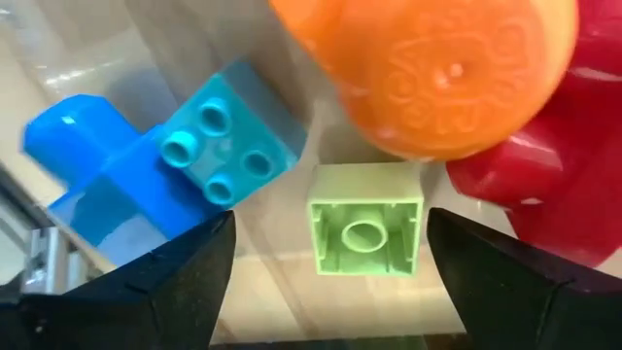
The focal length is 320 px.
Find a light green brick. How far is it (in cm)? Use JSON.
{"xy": [366, 231], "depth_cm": 10.1}
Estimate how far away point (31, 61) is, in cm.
10.8
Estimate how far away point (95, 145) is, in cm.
8.9
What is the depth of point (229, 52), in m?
0.10
